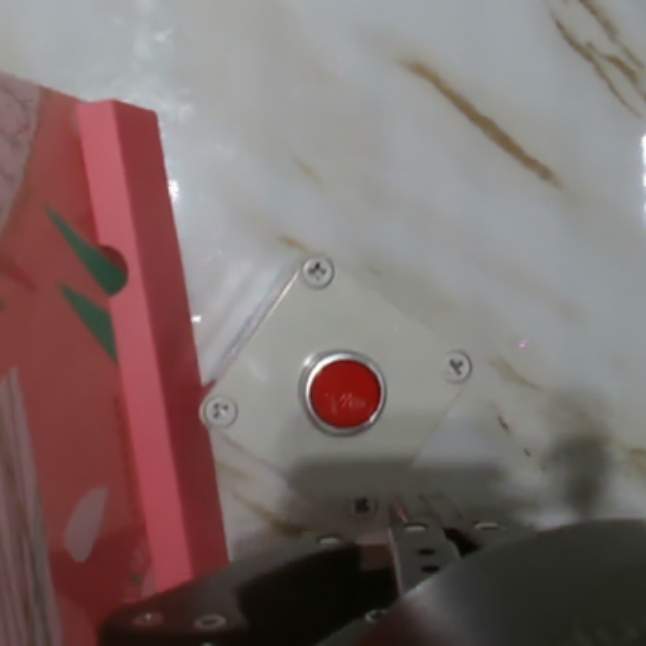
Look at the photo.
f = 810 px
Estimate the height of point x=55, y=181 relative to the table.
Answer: 4.7 cm
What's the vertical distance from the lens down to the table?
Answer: 36.4 cm
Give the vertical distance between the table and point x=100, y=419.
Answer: 4.6 cm
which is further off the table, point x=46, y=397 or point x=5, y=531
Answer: point x=5, y=531
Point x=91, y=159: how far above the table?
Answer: 2.8 cm
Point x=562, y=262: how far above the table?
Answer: 0.0 cm
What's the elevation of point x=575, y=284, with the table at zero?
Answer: 0.0 cm
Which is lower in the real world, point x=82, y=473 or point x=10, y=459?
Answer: point x=82, y=473
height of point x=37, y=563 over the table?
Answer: 9.1 cm
